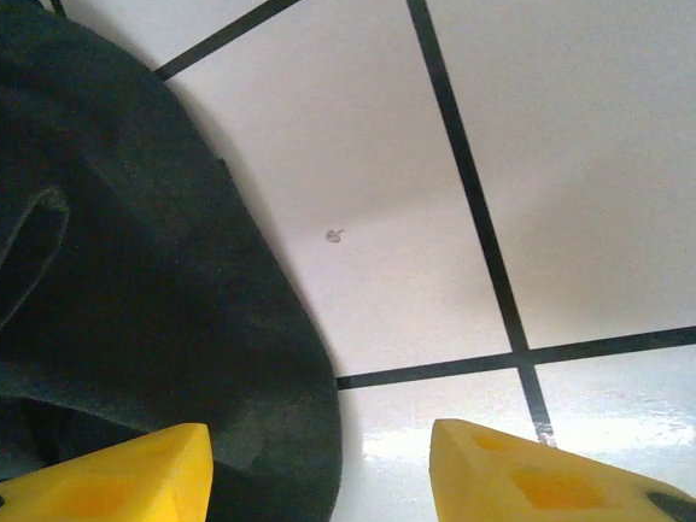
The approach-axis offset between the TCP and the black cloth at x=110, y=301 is 5.2 cm.
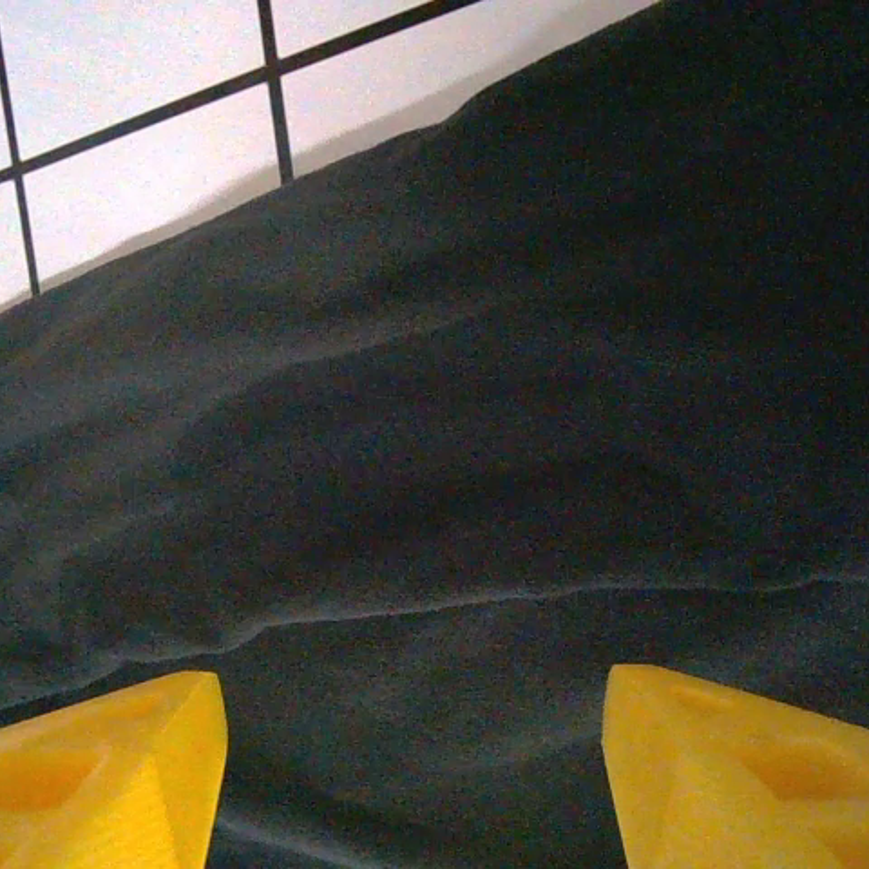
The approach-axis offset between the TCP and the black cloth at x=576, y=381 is 7.2 cm.
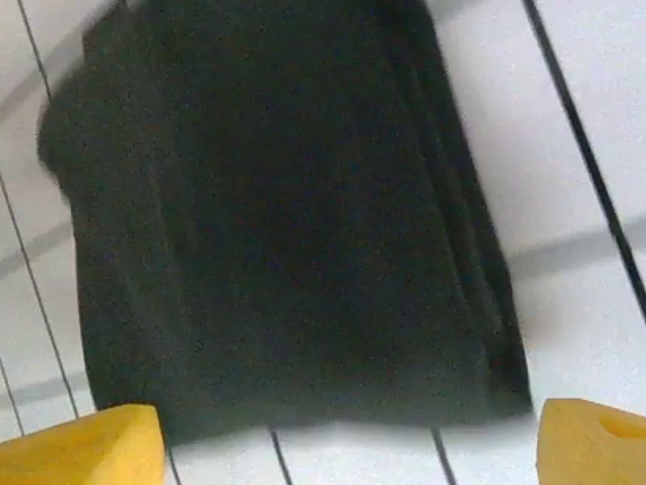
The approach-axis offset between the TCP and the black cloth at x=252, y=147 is 17.8 cm.
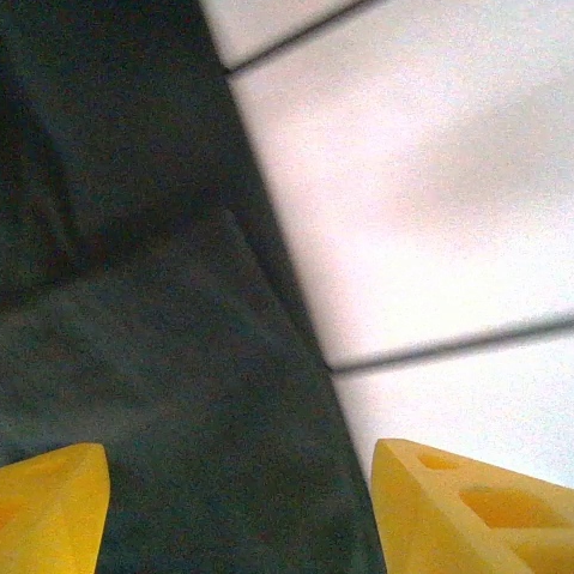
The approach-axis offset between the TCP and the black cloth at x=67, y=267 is 9.5 cm.
